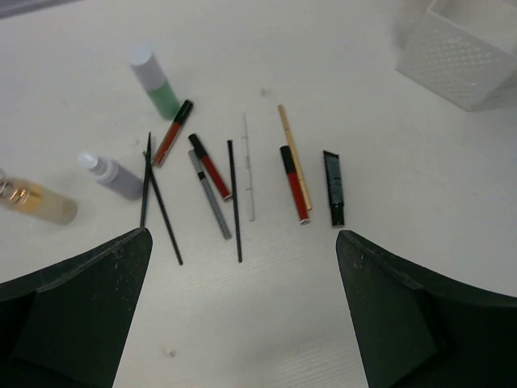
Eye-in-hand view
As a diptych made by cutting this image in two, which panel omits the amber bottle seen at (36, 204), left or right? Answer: right
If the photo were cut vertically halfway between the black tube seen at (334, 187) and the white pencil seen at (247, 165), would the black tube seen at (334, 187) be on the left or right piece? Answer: right
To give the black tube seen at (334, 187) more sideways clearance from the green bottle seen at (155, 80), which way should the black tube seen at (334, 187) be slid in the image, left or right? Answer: right
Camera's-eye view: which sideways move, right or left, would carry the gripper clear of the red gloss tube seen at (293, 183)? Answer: left
